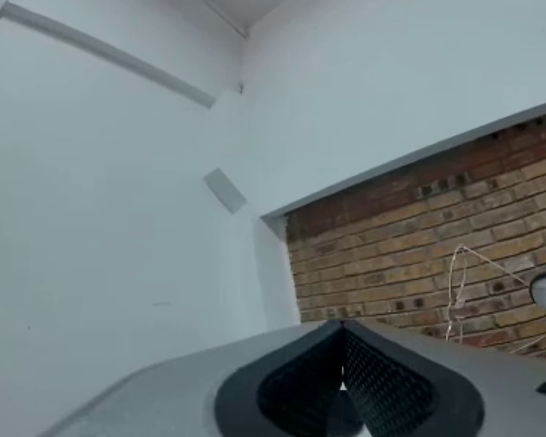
Looking through the camera, pixel (379, 21) is about 75 centimetres away.
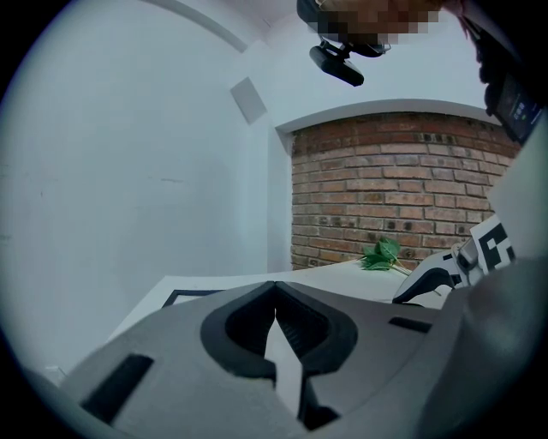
Looking through the camera, pixel (162, 185) is about 36 centimetres away.
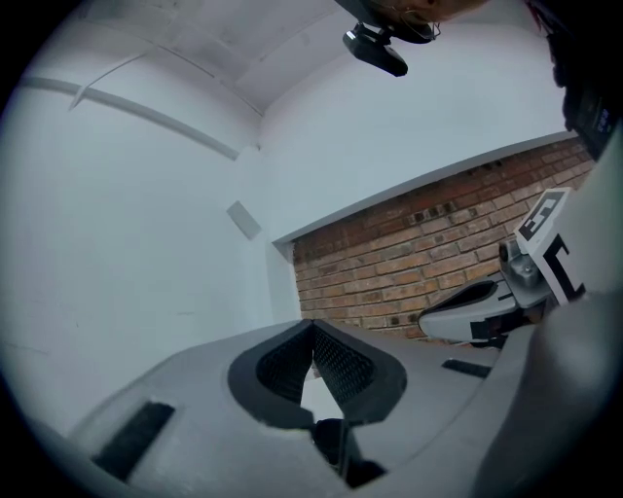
Looking through the camera, pixel (260, 146) is about 115 centimetres away.
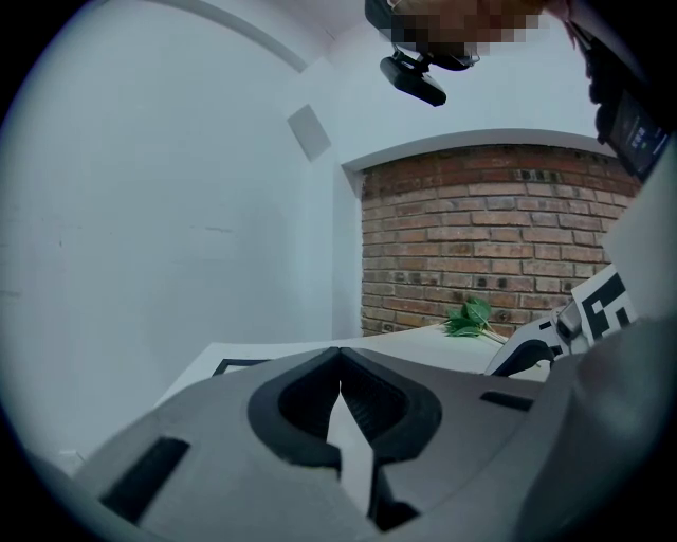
Looking through the camera, pixel (434, 303) is about 57 centimetres away.
